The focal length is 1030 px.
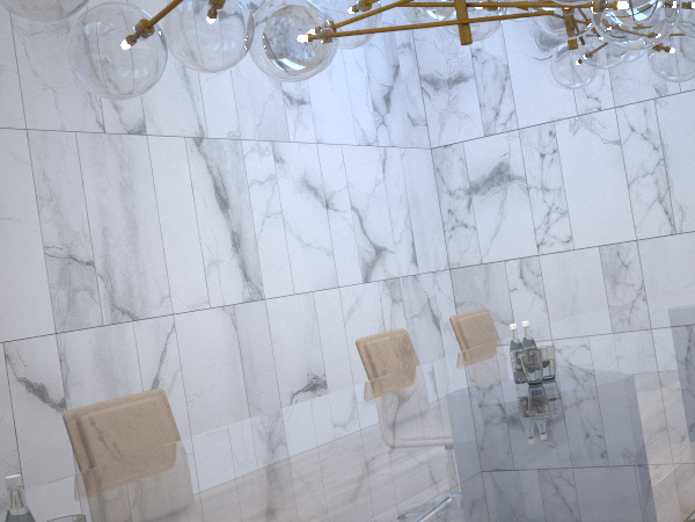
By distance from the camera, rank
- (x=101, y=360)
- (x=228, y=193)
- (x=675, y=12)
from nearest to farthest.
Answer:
(x=675, y=12), (x=101, y=360), (x=228, y=193)

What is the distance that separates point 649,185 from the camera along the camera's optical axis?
9250mm

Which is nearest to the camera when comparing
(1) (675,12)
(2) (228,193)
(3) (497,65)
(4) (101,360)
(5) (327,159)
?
(1) (675,12)

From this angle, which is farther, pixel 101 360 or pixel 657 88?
pixel 657 88

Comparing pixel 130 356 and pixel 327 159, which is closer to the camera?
pixel 130 356

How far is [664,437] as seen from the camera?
7.45ft

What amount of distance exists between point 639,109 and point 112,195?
4936 mm

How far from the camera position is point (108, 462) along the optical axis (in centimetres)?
371

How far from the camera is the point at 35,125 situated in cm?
643

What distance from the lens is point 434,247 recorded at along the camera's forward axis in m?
10.3

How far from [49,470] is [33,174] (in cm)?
176

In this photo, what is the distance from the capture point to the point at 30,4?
261 cm

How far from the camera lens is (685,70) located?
4.62 metres

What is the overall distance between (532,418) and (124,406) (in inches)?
66.4

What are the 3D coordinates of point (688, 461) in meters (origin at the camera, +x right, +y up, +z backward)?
(0.68, -0.40, -2.01)

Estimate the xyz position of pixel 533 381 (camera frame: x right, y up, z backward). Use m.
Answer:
(0.64, -0.42, -3.53)

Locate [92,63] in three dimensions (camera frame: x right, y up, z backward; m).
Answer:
(-0.71, 0.55, -2.92)

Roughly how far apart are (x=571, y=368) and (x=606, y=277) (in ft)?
19.4

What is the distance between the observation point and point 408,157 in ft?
33.1

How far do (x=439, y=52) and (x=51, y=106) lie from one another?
486 centimetres

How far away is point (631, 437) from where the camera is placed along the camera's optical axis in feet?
7.66

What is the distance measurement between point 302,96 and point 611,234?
10.3ft

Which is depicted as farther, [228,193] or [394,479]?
[228,193]
